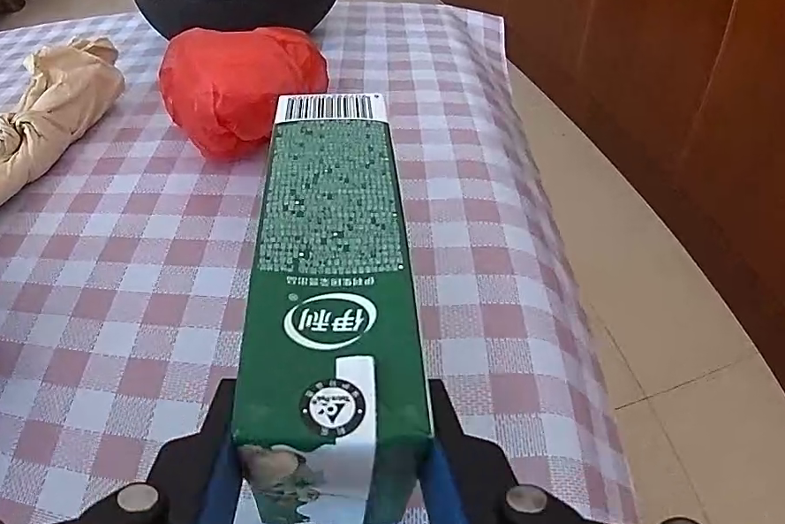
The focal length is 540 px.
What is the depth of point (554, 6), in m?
1.116
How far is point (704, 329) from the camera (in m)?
0.722
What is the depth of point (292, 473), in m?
0.099
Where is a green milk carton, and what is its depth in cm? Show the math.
Position in the image: (331, 264)
Endpoints: (245, 311), (417, 311)
Size in pixels = 417 - 245 = 172 px
Actual size ≈ 3.6 cm
Depth = focal length * actual size / size in pixels = 540 * 3.6 / 172 = 11.3 cm
